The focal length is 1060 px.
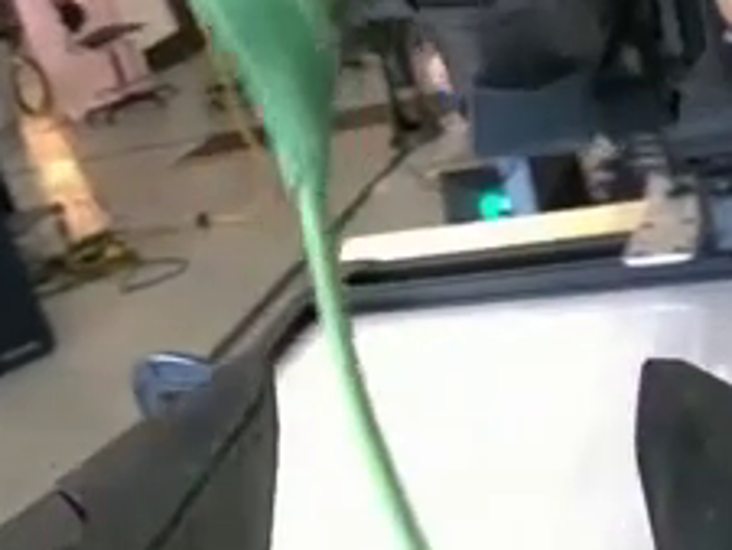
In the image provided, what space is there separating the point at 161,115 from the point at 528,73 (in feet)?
17.531

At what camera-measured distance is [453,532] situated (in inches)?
23.43

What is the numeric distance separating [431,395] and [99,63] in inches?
187.99

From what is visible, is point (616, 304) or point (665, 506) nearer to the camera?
point (665, 506)

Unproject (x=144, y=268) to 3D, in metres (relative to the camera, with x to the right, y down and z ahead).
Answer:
(-0.849, -0.029, 4.065)

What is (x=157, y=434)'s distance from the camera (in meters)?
0.085

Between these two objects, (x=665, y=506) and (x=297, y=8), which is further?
(x=297, y=8)

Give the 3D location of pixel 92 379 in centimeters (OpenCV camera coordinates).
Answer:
(-83.4, 31.5, 324.1)

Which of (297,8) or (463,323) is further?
(463,323)

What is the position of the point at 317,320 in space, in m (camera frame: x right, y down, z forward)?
(-0.042, 0.039, 0.922)

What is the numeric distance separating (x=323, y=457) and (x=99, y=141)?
15.949 ft

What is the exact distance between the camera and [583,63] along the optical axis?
0.291 metres

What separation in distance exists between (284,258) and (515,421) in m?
3.058

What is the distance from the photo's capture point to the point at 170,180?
16.554 ft

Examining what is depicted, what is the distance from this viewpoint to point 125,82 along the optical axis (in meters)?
5.253

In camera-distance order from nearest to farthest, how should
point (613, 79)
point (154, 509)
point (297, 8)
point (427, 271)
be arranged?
1. point (154, 509)
2. point (297, 8)
3. point (613, 79)
4. point (427, 271)

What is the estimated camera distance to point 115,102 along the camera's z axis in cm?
528.9

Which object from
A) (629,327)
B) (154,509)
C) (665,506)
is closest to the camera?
(154,509)

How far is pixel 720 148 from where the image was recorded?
2.429 ft

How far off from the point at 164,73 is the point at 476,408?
16.172 ft

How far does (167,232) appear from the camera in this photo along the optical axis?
14.322 feet

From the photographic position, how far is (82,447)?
9.319 feet

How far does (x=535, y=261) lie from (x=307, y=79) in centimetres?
74.2
